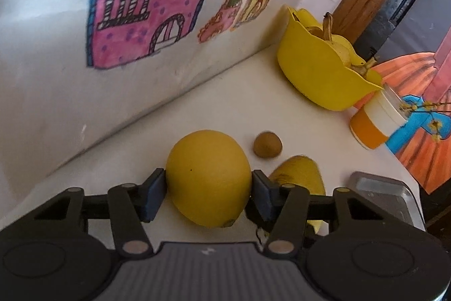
toward the round yellow lemon, the camera-relative depth direction for the orange-and-white cup: closer
In distance from the camera, the metal tray at <386, 194> compared with the round yellow lemon is farther.
Since the yellow scalloped bowl at <317, 74> won't move, the round yellow lemon must go to the right in the image to meet it.
The side of the image the round yellow lemon must move toward to reach the metal tray at <386, 194> is the right.
Pushing the round yellow lemon to the yellow scalloped bowl at <317, 74> moves it, in depth from the camera, farther
